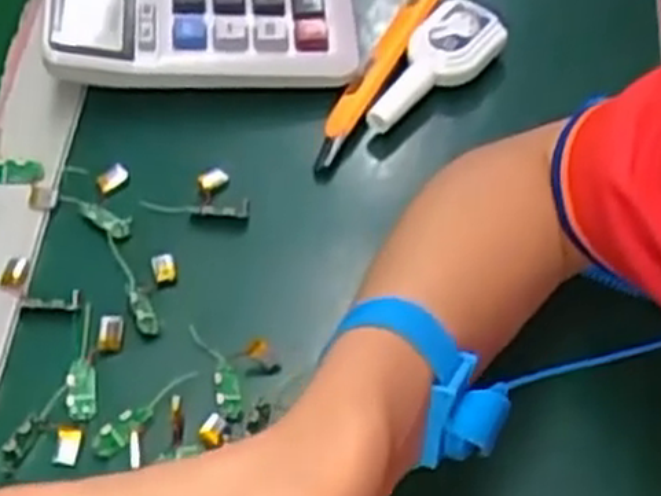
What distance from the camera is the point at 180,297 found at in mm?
479

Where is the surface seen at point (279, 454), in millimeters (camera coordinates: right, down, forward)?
(-13, 51, 251)

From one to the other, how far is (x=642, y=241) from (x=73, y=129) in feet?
0.93

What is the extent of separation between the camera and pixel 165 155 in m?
0.52

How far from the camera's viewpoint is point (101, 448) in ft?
1.40

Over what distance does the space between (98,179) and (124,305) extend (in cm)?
7.7

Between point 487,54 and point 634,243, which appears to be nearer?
point 634,243

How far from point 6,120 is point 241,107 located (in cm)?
11.8

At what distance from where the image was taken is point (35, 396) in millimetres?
451

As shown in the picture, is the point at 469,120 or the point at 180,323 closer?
the point at 180,323

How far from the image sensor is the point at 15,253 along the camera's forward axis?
0.49m

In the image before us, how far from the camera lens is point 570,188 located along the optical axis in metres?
0.39

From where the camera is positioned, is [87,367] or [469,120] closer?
[87,367]

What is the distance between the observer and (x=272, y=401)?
0.44 metres

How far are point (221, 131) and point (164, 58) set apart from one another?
0.04 m

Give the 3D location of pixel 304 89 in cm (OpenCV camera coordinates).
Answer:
(-1.3, -7.9, 53.6)

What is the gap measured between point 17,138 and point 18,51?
0.215 ft

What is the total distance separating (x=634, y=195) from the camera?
1.197 ft

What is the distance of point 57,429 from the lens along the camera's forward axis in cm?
43.2

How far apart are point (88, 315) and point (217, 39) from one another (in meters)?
0.15

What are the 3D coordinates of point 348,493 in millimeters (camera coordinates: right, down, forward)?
(4, 59, 247)

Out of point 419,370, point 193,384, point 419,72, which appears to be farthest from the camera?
point 419,72

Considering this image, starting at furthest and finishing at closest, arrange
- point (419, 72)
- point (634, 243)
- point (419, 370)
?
point (419, 72)
point (634, 243)
point (419, 370)
